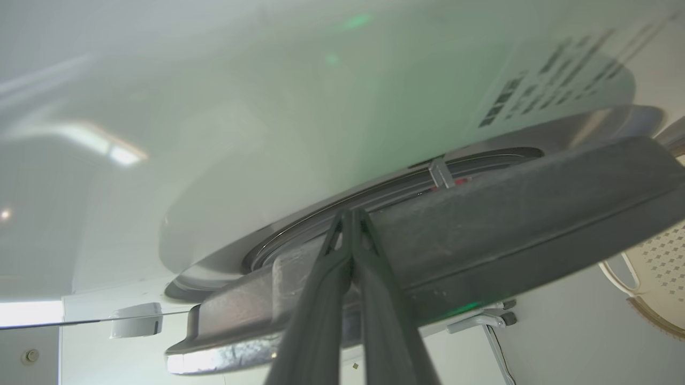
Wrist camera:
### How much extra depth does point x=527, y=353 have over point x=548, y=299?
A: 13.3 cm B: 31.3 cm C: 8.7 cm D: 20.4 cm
A

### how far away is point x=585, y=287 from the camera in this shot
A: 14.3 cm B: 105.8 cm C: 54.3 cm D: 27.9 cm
C

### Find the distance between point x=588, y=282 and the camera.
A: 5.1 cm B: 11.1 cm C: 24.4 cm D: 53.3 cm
D

